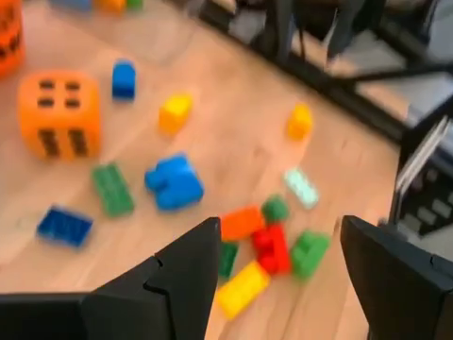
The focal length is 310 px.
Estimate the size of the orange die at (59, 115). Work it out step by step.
Physical size ≈ 10.5 cm
Endpoints: (59, 70), (59, 159)
Size in pixels = 159 − 70 = 89 px
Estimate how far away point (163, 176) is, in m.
0.39
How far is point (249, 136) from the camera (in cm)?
51.7
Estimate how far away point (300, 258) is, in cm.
40.3
